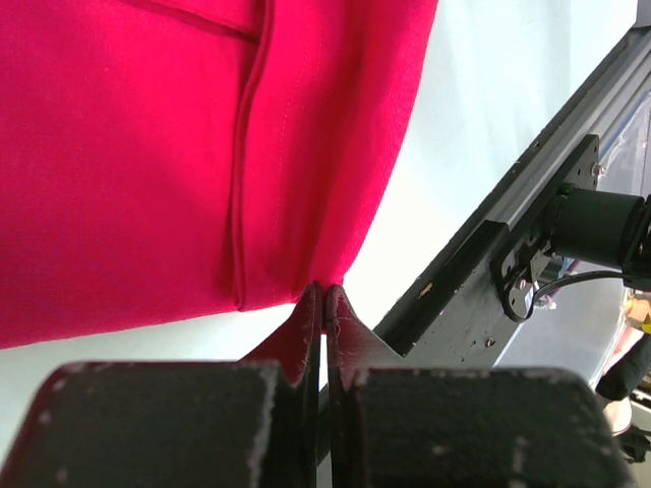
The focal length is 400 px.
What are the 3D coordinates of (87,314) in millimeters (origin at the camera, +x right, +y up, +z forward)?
(-77, -22, 126)

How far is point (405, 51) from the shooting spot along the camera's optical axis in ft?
0.498

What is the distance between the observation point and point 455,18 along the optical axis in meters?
0.219

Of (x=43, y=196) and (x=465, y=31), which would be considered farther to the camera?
(x=465, y=31)

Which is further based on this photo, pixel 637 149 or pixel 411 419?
pixel 637 149

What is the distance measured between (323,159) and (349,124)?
0.017 meters

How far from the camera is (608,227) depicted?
12.39 inches

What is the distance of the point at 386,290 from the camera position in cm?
23.8

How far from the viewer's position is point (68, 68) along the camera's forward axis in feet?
0.347

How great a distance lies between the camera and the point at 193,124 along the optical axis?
5.31 inches

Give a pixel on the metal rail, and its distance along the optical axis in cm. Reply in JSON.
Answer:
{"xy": [529, 193], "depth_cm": 34.4}

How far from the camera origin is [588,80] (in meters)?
0.400

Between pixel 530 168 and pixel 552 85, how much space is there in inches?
2.71

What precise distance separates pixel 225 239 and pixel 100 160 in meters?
0.051

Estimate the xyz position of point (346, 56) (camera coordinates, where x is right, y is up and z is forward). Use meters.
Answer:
(0.007, 0.075, 0.155)

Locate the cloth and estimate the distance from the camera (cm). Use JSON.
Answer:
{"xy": [132, 173], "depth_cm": 12.5}

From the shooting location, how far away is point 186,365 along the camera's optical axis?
0.035 m

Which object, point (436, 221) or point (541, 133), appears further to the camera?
point (541, 133)

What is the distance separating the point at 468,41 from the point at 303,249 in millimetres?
168
